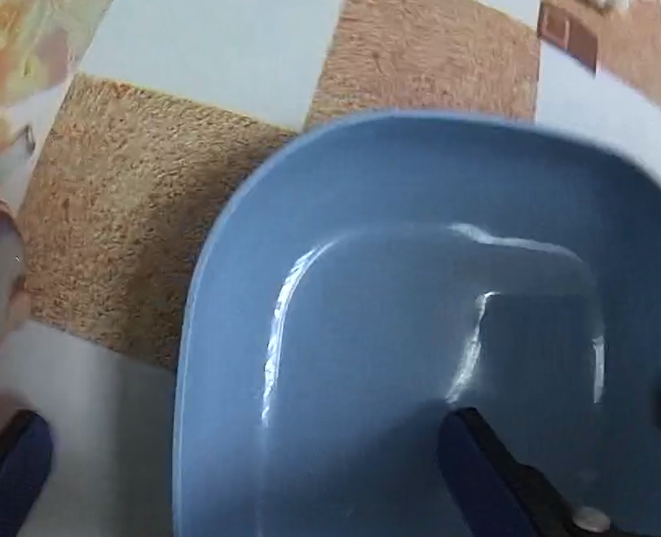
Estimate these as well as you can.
Please compute the straight-line distance between the spot at pixel (361, 107) and the spot at pixel (99, 277). (Unit: cm) Roughly is fine.
Roughly 7 centimeters
Camera-to-spot at pixel (560, 90) range? (Unit: cm) Roughly is fine.
Roughly 12 centimeters
Looking at this photo, what's the depth of the spot at pixel (308, 127)? (Unit: cm) Roughly is fine.
Roughly 11 centimeters
What's the depth of the spot at pixel (361, 107) in this frame? (Unit: cm) Roughly is fine.
Roughly 11 centimeters
